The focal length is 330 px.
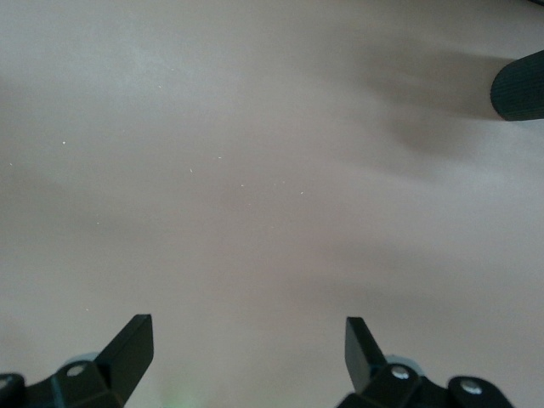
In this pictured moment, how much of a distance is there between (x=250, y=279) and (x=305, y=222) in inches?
5.72

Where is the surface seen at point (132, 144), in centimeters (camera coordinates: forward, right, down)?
(55.3, -24.0, -10.3)

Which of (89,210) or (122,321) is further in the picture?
(122,321)

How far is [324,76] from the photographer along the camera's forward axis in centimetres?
52.8

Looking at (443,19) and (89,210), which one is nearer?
(443,19)

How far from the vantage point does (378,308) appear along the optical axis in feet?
1.99

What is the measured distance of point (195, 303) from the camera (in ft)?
2.00

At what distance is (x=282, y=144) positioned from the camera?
1.804 feet

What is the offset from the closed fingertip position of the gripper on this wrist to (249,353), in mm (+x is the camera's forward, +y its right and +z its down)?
(465, -37, 224)

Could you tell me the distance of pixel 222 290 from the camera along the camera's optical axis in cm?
60.4

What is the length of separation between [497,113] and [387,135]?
7.20 inches

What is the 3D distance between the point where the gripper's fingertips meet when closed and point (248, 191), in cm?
41.2

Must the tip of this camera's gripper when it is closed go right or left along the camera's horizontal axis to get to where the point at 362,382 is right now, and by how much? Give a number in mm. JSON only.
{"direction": "right", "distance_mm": 44}

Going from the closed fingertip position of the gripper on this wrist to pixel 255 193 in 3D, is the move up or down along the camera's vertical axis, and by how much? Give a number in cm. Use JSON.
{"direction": "up", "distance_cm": 8.0}

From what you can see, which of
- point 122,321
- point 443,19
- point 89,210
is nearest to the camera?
point 443,19

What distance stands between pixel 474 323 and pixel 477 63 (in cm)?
46.0

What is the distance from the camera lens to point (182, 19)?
51.4 centimetres

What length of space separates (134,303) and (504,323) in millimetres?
692

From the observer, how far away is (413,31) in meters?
0.51

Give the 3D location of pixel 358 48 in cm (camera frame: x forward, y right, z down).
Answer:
(51.9, 13.4, -24.9)

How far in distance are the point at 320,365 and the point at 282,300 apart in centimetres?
15.5

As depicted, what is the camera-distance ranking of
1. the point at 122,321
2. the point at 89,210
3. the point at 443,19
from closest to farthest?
the point at 443,19, the point at 89,210, the point at 122,321

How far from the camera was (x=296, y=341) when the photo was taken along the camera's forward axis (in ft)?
2.04

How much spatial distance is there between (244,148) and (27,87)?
1.215 ft

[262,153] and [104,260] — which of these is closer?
[262,153]

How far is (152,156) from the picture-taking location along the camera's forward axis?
0.56m

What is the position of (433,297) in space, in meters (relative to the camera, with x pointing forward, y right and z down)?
(0.601, 0.292, 0.169)
